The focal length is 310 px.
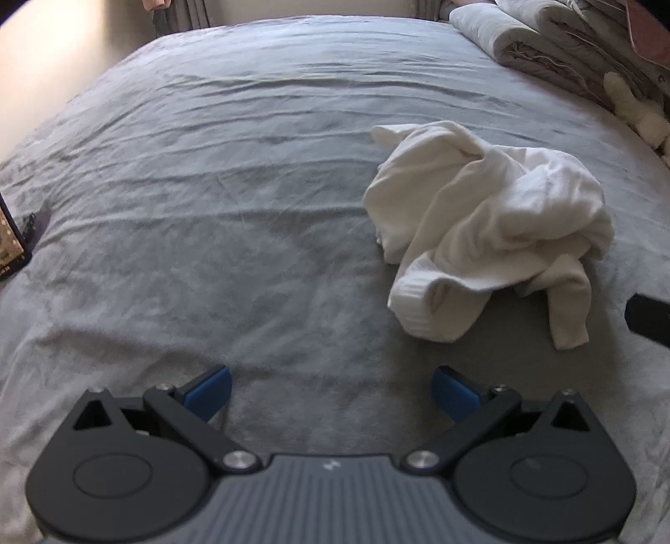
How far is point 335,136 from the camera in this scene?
0.28 meters

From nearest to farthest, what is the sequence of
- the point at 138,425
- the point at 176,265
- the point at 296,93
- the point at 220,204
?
1. the point at 138,425
2. the point at 176,265
3. the point at 220,204
4. the point at 296,93

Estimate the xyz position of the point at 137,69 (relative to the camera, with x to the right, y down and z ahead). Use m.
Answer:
(-0.629, -0.733, 0.668)

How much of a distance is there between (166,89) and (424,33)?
0.79 m

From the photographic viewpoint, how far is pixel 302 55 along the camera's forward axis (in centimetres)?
49.1

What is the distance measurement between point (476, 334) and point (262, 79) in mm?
473

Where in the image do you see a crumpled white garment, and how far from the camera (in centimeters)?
(481, 226), 15.7 centimeters

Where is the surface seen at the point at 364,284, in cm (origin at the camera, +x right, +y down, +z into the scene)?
(1.9, -0.6, 18.0)

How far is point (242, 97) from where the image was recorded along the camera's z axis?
36.2cm

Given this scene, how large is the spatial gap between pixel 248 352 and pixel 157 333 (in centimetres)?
6.0

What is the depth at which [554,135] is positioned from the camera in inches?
12.32

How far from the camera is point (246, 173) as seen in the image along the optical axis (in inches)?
9.91

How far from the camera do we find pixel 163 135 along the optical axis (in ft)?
1.05

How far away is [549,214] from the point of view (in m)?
0.14

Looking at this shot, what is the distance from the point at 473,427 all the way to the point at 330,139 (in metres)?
0.28

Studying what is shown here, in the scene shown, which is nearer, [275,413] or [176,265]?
[275,413]

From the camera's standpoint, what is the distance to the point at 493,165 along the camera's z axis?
156 mm

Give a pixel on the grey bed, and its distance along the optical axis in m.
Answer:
(188, 188), 0.246 m

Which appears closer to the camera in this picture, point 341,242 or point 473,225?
point 473,225
